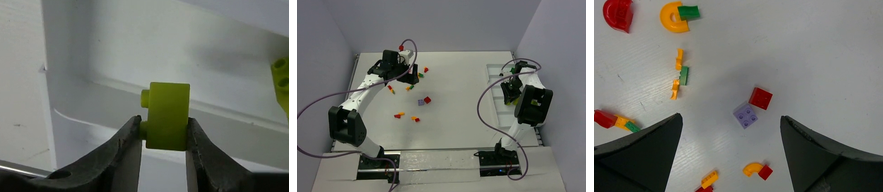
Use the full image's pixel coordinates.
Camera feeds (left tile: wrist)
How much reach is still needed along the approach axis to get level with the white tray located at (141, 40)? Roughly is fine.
Approximately 5 cm
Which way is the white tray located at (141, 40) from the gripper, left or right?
Left
